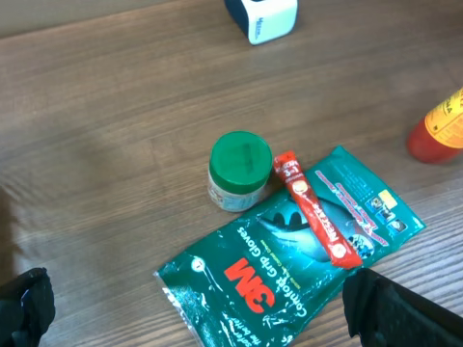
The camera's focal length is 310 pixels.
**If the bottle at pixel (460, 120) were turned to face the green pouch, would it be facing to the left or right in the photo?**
left

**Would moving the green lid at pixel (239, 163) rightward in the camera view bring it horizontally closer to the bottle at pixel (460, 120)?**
yes

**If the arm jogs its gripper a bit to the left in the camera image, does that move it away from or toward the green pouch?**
away from

